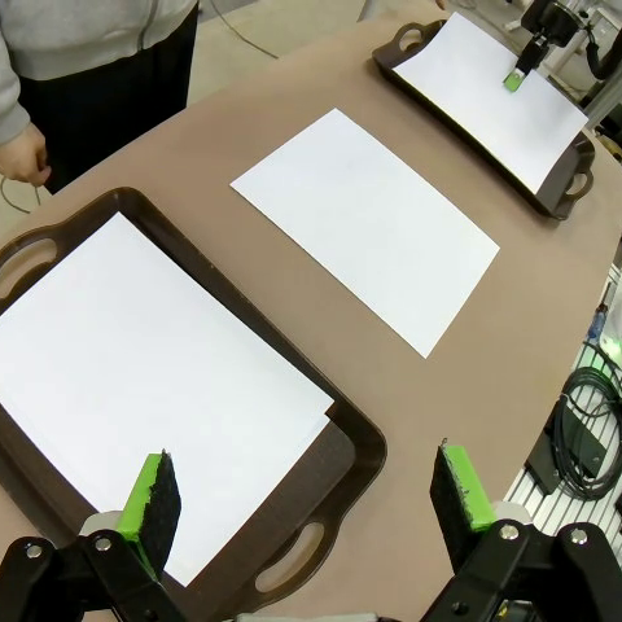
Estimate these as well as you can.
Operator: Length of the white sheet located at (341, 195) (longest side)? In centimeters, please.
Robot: around 29.6 cm
